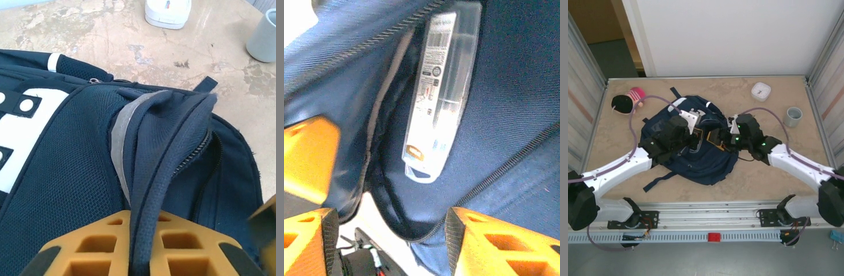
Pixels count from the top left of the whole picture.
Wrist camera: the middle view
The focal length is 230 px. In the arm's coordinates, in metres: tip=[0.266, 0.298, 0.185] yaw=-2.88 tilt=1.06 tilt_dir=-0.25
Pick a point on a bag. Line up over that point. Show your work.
Bag: pixel (518, 86)
Going straight down, the gripper lands at: (503, 190)
Error right in the image ≈ 0.007 m
Error up in the image ≈ 0.062 m
Image right, in the arm's axes = (cos(yaw), sin(yaw)) = (cos(-2.88), sin(-2.88)) = (-0.966, -0.259)
Image up, in the arm's axes = (-sin(yaw), cos(yaw)) = (0.259, -0.966)
Move = error right × image right + error up × image up = 0.007 × (-0.966, -0.259) + 0.062 × (0.259, -0.966) = (0.009, -0.062) m
New position = tip + move = (0.266, 0.298) + (0.009, -0.062) = (0.275, 0.236) m
Length of the move = √(0.009² + (-0.062)²) = 0.063 m
Lined up to begin with (within 0.02 m)? 0.063 ≥ 0.02, so no
